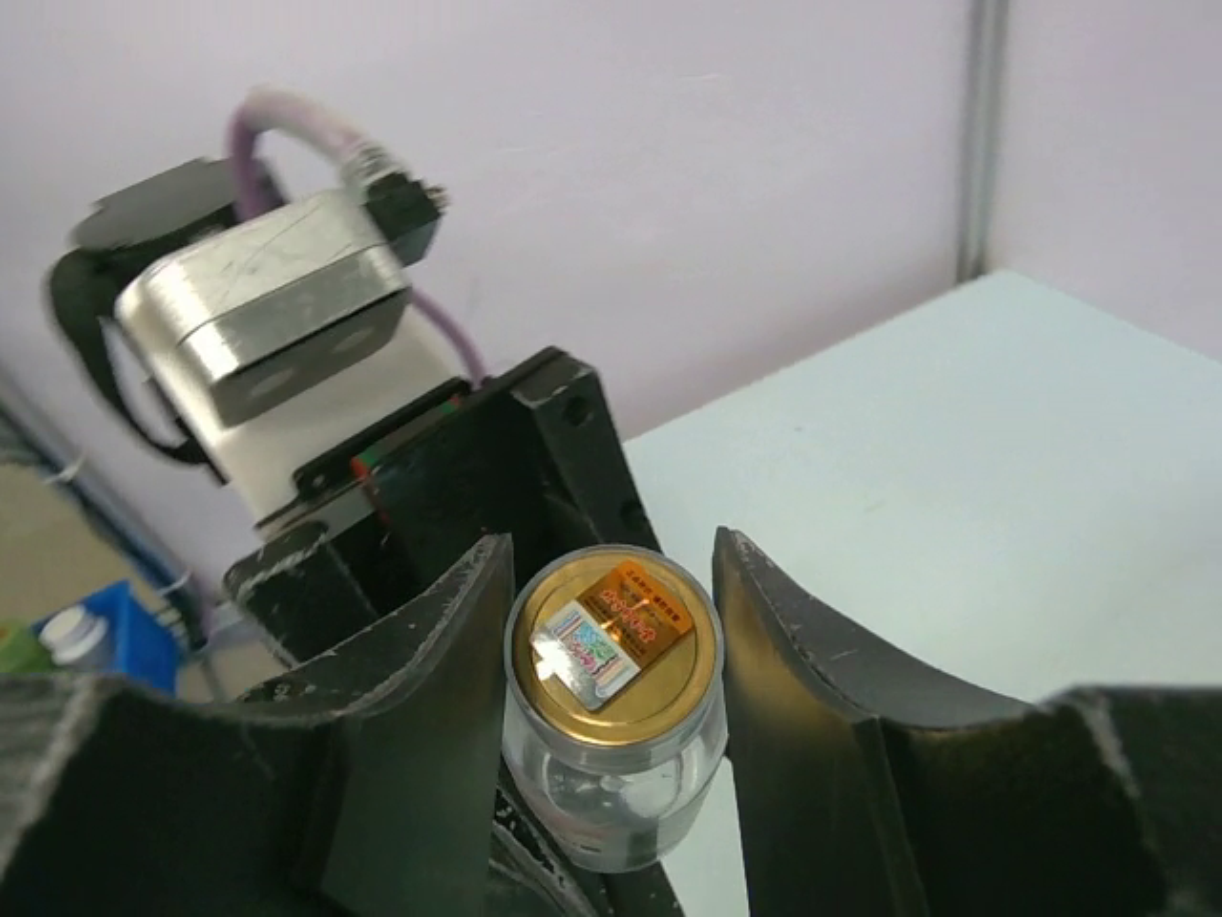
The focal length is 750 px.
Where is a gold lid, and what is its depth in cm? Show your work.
Pixel: (659, 698)
Edge pixels: (512, 646), (716, 646)
Span in the image = 716 - 512 = 204 px
True span ~ 3.6 cm
Depth = focal length * true span / span in the image = 750 * 3.6 / 204 = 13.2 cm
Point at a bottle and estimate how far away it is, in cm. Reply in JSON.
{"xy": [613, 746], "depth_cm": 12.1}
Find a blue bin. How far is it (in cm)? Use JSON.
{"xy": [146, 648], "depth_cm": 69.8}
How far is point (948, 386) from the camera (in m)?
0.80
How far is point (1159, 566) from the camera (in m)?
0.58
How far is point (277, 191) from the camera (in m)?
0.21
